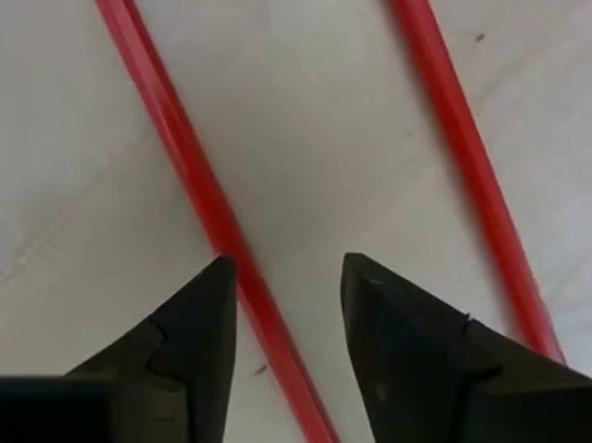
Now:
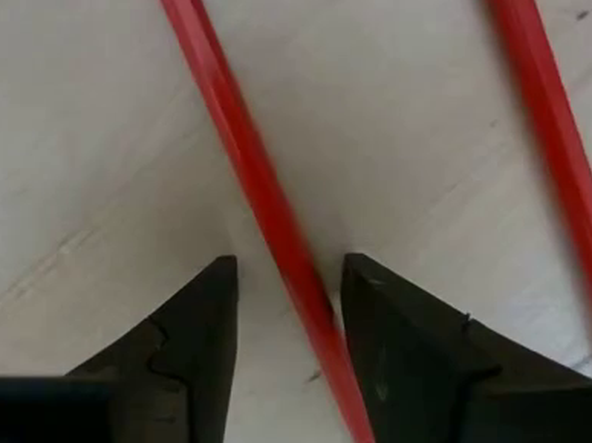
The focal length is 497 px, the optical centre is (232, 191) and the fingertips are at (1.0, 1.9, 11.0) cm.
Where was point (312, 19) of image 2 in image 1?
[246, 43]
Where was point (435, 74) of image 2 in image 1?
[356, 91]
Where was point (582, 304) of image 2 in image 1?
[495, 291]
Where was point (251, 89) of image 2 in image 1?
[194, 107]
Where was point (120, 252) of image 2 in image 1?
[74, 262]
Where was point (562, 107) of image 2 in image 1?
[464, 118]
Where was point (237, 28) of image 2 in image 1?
[179, 52]
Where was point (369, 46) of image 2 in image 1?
[298, 67]
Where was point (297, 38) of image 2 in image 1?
[235, 61]
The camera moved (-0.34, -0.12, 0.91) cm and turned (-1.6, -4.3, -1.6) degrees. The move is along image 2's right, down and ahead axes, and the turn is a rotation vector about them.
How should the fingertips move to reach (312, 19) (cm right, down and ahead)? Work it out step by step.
Match in image 1: (246, 43)
Lens distortion: small
Without the rotation = (246, 43) rotated by (1.6, 4.3, 1.6) degrees = (288, 28)
Parallax in x = 288 − 312 = -24 px
Pixels from centre = 288 − 232 = 56 px
Depth = (focal length × move right − pixels from centre × move ahead) ÷ parallax = (497 × (-0.34) − 56 × 0.91) ÷ (-24) = (-168.98 − 50.96) ÷ (-24) = -219.94 ÷ (-24) = 9.2 cm
Right of the camera = (x − centre x) × depth ÷ focal length = (312 − 232) × 9.2 ÷ 497 = 1.5 cm
Down from the camera = (y − centre y) × depth ÷ focal length = (19 − 191) × 9.2 ÷ 497 = -3.2 cm
From the fingertips = (right, down, depth) − fingertips = (1.5, -3.2, 9.2) − (1.0, 1.9, 11.0) = (0.5, -5.1, -1.8) cm
Between the fingers? no
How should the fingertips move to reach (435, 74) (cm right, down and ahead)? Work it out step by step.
Match in image 1: (356, 91)
Lens distortion: small
Without the rotation = (356, 91) rotated by (1.6, 4.3, 1.6) degrees = (400, 78)
Parallax in x = 400 − 435 = -35 px
Pixels from centre = 400 − 232 = 168 px
Depth = (focal length × move right − pixels from centre × move ahead) ÷ parallax = (497 × (-0.34) − 168 × 0.91) ÷ (-35) = (-168.98 − 152.88) ÷ (-35) = -321.86 ÷ (-35) = 9.2 cm
Right of the camera = (x − centre x) × depth ÷ focal length = (435 − 232) × 9.2 ÷ 497 = 3.8 cm
Down from the camera = (y − centre y) × depth ÷ focal length = (74 − 191) × 9.2 ÷ 497 = -2.2 cm
From the fingertips = (right, down, depth) − fingertips = (3.8, -2.2, 9.2) − (1.0, 1.9, 11.0) = (2.8, -4.1, -1.8) cm
Between the fingers? no
